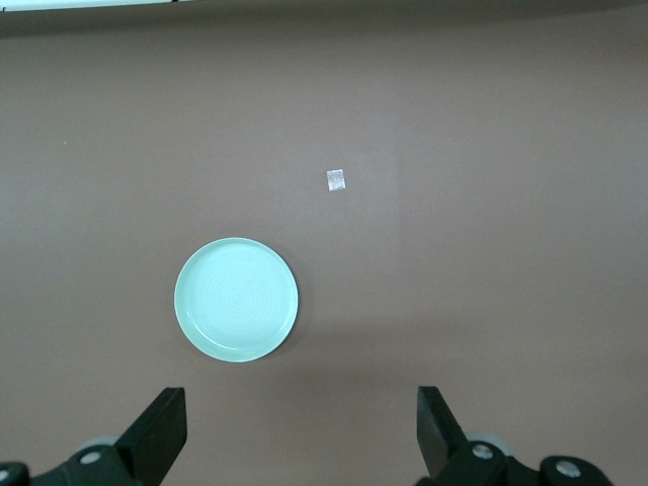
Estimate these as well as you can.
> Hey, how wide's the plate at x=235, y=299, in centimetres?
Around 18.7 centimetres
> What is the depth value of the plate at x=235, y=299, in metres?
Around 0.596 metres
